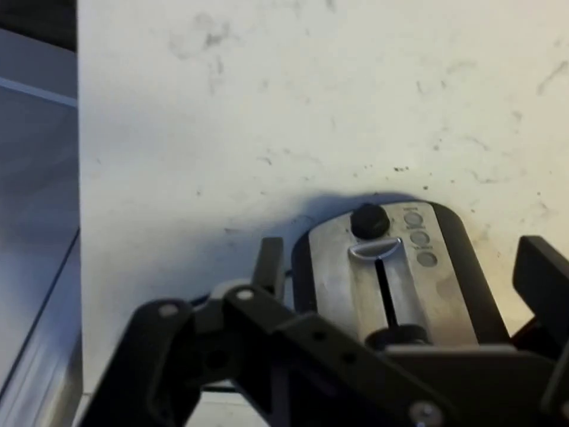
Judging from the image, how far is the spot at pixel 66,262 from the black knob at pixel 370,222 (centimeters)?
Approx. 54.7 cm
For this image, determine the depth of the black knob at pixel 370,222. Report lengths in centimeters.
Approx. 32.4 cm
Is the spot at pixel 66,262 more remote from the camera than the spot at pixel 425,154? Answer yes or no.
Yes
At what distance from the camera does the spot at pixel 35,386 appear (centimeters)?
Approx. 55.1 cm
How far apart, point to point, are the spot at pixel 5,300 and the spot at pixel 35,386 (centimeters)?
Approx. 14.3 cm
Give me the depth of the spot at pixel 21,363. Report lengths in centimeters.
Approx. 57.3 cm
Depth to the spot at pixel 357,213, please. Report lengths in centimeters.
Approx. 33.7 cm
The spot at pixel 5,300 or the spot at pixel 261,304, farther from camera?
The spot at pixel 5,300
